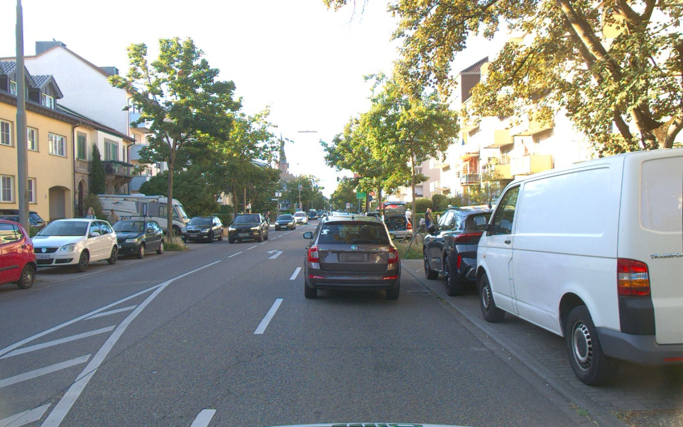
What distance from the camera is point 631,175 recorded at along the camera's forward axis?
458 centimetres

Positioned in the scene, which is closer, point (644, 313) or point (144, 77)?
point (644, 313)

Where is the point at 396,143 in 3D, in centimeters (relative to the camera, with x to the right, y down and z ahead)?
(183, -237, 2133)

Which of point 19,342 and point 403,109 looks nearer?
point 19,342

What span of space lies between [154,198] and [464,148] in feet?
99.0

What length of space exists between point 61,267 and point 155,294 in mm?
6456

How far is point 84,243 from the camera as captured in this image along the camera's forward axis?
16.7m

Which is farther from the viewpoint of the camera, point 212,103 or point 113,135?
point 113,135

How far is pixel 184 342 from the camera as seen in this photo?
6892mm

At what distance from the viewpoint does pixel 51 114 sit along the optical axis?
36698 mm

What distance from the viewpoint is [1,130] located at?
32.2 metres

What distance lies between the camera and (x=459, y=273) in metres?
10.2

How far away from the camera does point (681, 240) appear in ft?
14.5

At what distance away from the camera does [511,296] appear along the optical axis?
7215mm

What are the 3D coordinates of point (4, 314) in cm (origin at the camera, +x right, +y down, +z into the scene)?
(-578, 168, 971)

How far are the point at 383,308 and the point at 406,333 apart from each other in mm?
2083

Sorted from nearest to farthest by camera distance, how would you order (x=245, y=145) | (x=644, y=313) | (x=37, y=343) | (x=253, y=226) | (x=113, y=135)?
(x=644, y=313) < (x=37, y=343) < (x=253, y=226) < (x=245, y=145) < (x=113, y=135)

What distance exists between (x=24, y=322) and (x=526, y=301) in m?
7.24

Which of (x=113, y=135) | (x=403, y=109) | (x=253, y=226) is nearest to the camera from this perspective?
(x=403, y=109)

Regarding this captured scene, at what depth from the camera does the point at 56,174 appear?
38036 mm

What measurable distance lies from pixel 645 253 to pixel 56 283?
1376cm

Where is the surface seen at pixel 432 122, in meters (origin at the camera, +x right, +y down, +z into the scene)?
(2.98, -2.92, 20.14)

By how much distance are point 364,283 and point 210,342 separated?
10.4 feet
